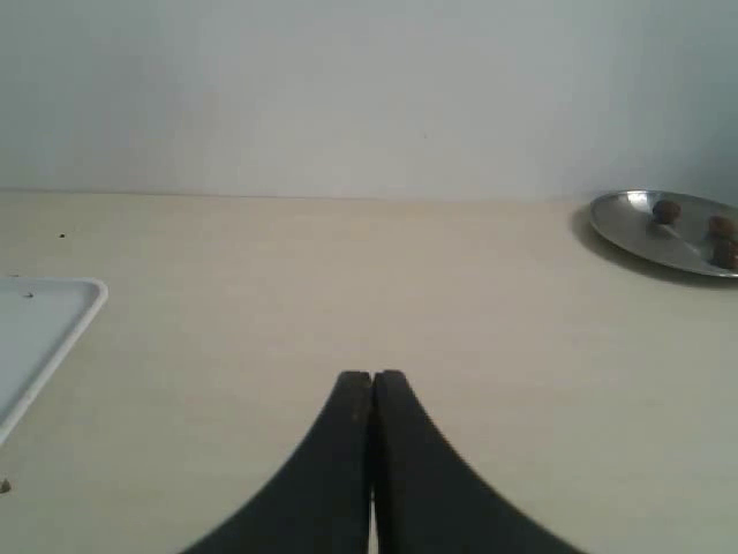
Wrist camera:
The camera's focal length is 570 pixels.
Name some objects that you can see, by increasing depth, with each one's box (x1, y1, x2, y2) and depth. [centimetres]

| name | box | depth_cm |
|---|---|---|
| white tray | [0, 277, 107, 446] | 45.7 |
| small brown ball | [711, 239, 738, 270] | 58.0 |
| small brown ball | [708, 216, 736, 239] | 61.8 |
| small brown ball | [653, 200, 681, 224] | 65.2 |
| round metal plate | [590, 190, 738, 278] | 65.7 |

